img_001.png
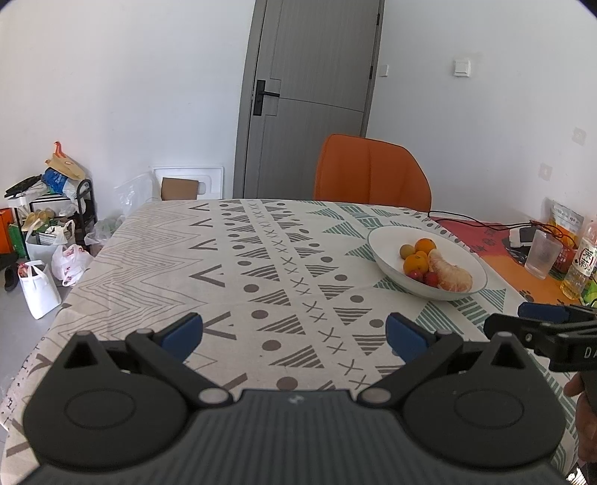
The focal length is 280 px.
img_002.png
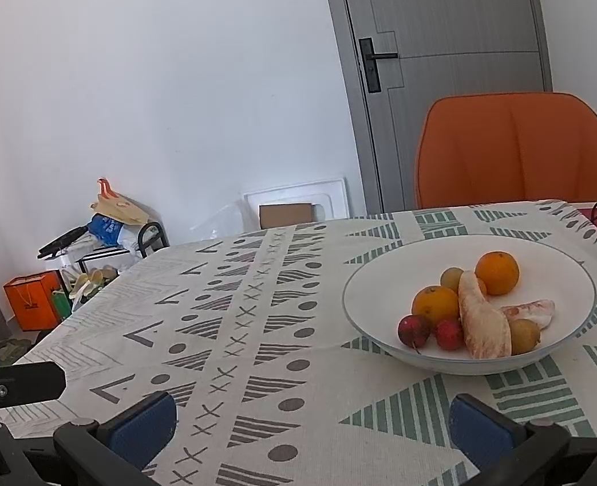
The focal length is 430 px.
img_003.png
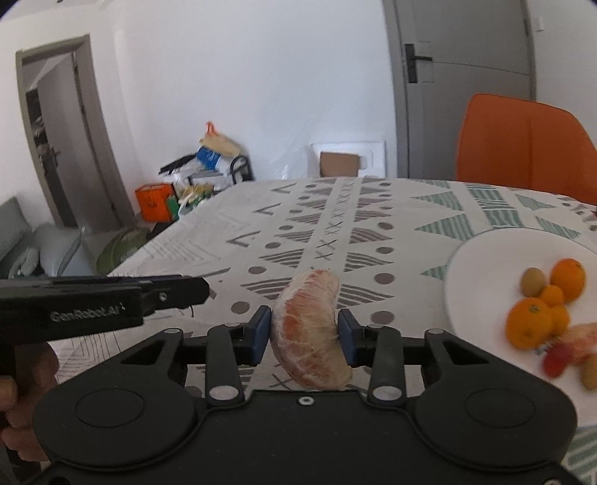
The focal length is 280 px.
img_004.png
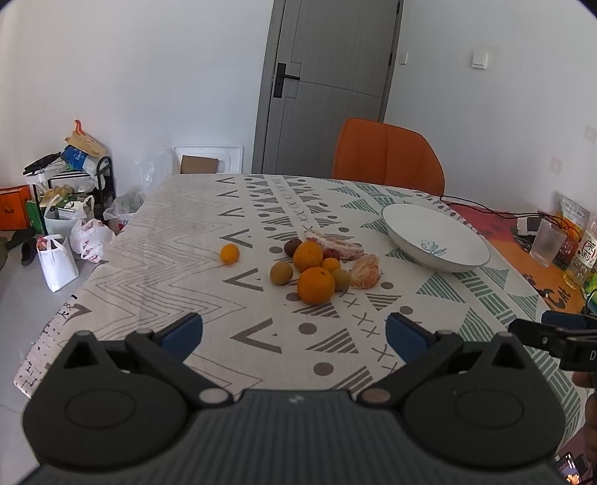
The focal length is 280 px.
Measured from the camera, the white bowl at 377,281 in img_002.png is 0.376 metres away.
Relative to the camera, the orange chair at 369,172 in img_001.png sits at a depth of 0.957 metres.
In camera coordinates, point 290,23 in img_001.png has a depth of 1.330 metres.
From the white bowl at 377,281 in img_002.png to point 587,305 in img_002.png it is 0.184 metres.
